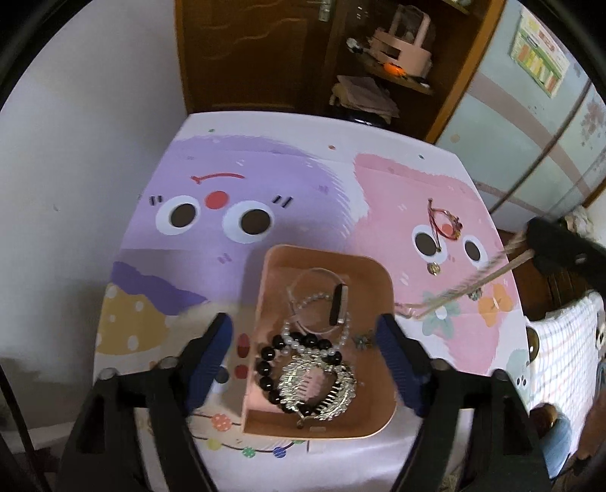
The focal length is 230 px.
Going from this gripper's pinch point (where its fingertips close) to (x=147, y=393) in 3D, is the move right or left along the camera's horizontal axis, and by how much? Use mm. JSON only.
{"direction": "left", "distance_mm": 52}

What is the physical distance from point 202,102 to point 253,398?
1627mm

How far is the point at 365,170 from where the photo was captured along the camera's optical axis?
37.4 cm

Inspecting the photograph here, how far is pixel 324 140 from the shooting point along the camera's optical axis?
39.8 centimetres

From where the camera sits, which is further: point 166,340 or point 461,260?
point 461,260

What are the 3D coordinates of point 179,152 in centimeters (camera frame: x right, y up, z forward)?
(-21.6, 18.5, 34.2)

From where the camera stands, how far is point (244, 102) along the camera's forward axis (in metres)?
1.231

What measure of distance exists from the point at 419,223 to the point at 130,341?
43.0 centimetres

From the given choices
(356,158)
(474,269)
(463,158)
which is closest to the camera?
(474,269)

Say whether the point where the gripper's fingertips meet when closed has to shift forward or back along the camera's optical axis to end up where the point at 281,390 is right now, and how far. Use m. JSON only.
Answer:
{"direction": "forward", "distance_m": 0.057}

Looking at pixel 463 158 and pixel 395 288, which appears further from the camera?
pixel 463 158

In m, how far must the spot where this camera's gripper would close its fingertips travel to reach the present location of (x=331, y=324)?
0.110

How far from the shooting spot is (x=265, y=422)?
0.177m

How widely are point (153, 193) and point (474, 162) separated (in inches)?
50.55

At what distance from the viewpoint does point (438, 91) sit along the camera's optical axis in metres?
0.611

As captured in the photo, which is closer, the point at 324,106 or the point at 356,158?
the point at 356,158

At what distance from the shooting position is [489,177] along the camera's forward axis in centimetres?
92.9

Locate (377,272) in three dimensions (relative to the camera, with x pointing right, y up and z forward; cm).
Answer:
(8.1, -1.6, 24.1)

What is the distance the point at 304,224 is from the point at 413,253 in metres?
0.160

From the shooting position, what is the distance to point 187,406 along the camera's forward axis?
2.43 inches

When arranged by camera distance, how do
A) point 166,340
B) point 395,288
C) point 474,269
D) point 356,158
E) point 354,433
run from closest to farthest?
1. point 354,433
2. point 166,340
3. point 395,288
4. point 474,269
5. point 356,158

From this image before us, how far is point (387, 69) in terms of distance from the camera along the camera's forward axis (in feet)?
1.999

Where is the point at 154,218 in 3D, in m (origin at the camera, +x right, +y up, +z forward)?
(-0.204, 0.053, 0.275)

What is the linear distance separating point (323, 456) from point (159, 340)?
21.2 centimetres

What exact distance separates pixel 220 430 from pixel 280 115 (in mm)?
534

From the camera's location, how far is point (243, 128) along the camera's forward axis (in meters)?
0.390

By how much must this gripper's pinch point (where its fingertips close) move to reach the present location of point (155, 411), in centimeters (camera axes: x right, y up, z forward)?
(-4.5, -1.3, -8.1)
